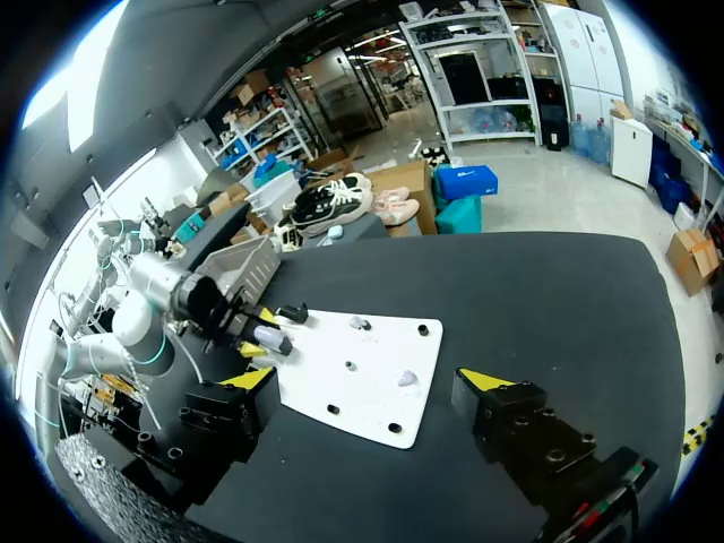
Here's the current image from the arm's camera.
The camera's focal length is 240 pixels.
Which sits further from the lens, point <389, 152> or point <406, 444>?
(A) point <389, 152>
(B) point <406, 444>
A
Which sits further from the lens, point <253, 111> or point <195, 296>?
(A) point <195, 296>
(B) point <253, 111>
B
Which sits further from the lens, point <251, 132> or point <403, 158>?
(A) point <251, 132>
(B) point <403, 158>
A
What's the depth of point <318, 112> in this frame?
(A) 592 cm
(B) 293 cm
B
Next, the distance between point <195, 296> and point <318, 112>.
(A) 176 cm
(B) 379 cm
B
